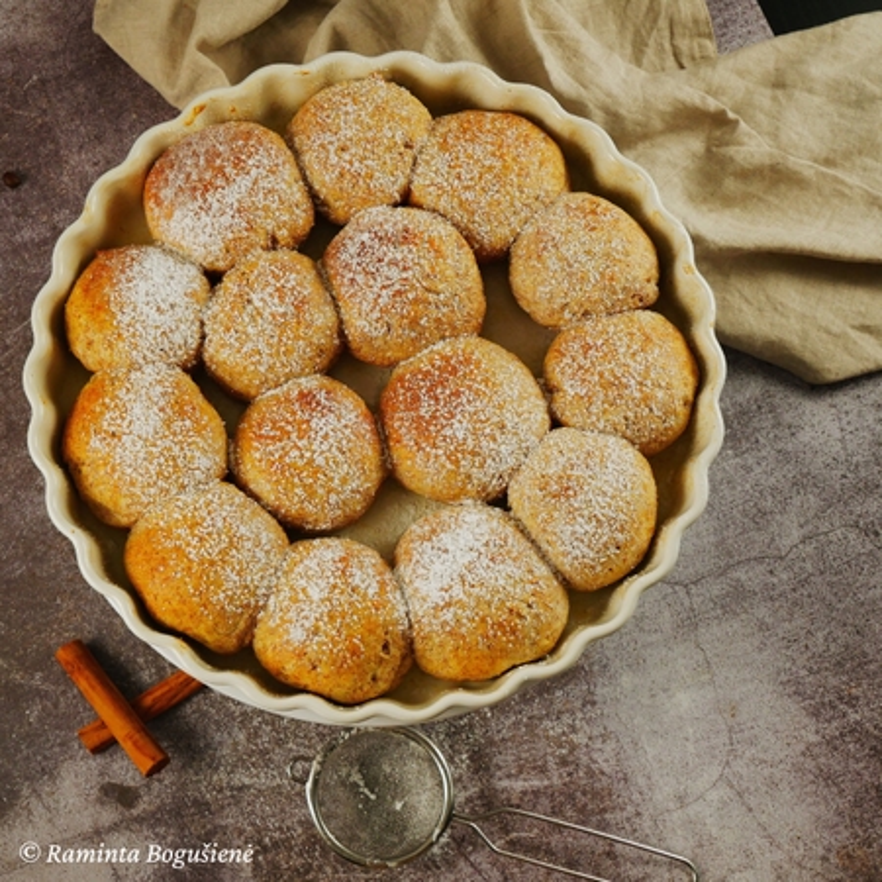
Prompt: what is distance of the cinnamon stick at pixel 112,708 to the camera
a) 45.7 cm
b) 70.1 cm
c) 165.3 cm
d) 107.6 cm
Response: b)

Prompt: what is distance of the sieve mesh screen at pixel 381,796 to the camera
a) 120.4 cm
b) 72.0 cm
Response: b)

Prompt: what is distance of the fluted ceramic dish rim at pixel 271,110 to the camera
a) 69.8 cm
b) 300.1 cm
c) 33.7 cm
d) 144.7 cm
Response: a)

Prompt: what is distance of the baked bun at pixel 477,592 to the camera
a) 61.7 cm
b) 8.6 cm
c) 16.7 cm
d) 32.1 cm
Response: a)

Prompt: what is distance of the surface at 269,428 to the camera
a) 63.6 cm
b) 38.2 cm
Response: a)

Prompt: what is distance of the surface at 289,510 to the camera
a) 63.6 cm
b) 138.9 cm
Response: a)

